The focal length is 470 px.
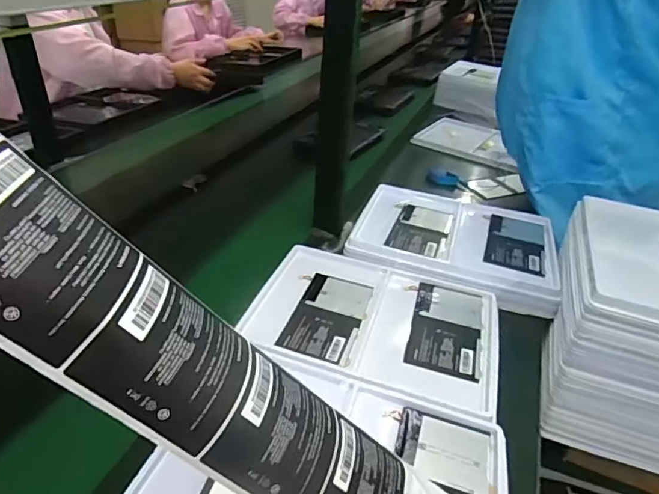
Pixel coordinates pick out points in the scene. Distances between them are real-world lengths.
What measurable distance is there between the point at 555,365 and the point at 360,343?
244mm

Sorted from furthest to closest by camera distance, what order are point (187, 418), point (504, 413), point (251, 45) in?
1. point (251, 45)
2. point (504, 413)
3. point (187, 418)

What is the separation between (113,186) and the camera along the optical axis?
1197 mm

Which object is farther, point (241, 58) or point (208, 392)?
point (241, 58)

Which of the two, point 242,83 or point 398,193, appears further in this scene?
point 242,83

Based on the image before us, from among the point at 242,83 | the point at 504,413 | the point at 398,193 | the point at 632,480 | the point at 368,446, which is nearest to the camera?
the point at 368,446

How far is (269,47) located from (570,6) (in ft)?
5.176

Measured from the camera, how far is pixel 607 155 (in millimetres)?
903

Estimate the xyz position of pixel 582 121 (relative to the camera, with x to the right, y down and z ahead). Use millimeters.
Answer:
(450, -224, 878)

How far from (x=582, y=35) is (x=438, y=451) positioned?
71.1 centimetres

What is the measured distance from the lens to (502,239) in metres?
0.809

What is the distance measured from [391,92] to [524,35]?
2.695 ft

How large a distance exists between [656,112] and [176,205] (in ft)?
3.062

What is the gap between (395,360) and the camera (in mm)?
592

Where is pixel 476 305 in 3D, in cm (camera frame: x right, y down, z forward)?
(20.8, 8.3, 68.9)

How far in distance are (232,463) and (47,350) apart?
11.1cm

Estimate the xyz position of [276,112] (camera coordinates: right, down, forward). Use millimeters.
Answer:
(-199, -504, 1760)

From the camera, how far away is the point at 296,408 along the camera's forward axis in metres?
0.281

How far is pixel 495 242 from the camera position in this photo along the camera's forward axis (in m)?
0.797

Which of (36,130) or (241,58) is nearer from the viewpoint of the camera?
(36,130)

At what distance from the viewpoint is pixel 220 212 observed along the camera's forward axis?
1.096m

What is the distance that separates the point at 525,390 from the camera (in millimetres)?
590

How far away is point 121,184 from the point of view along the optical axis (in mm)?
1228
